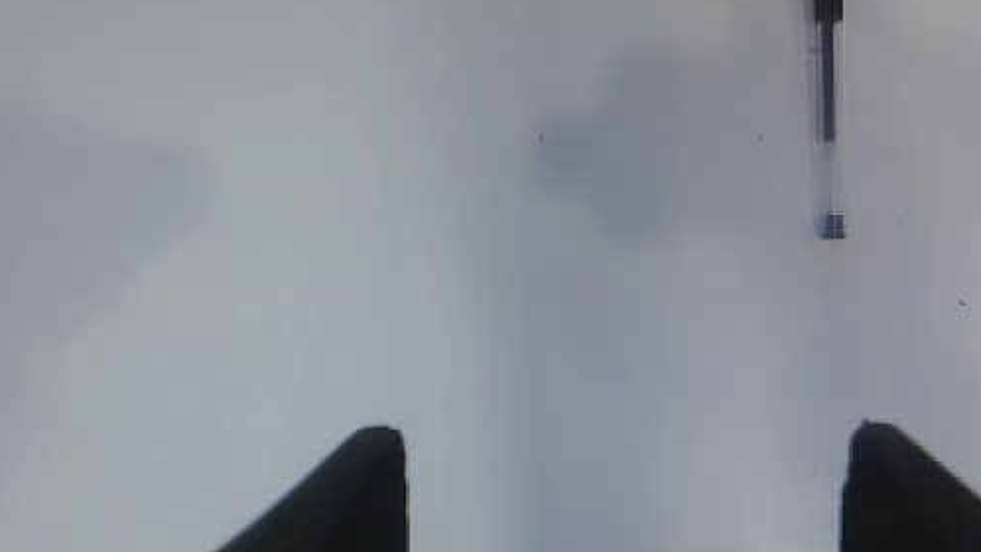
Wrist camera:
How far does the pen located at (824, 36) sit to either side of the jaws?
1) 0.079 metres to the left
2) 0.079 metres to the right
2

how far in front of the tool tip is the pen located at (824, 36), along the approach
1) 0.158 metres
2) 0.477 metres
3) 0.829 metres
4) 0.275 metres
4

